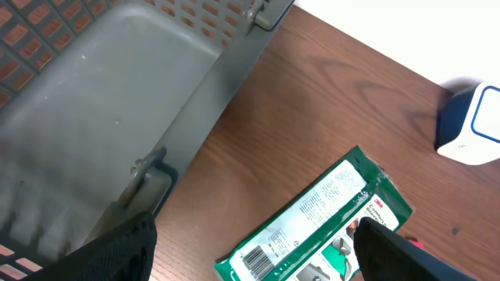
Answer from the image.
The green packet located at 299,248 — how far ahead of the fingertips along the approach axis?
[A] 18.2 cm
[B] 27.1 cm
[A]
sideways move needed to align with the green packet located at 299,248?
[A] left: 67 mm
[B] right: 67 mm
[B]
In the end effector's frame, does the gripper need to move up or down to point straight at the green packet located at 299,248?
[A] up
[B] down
[B]
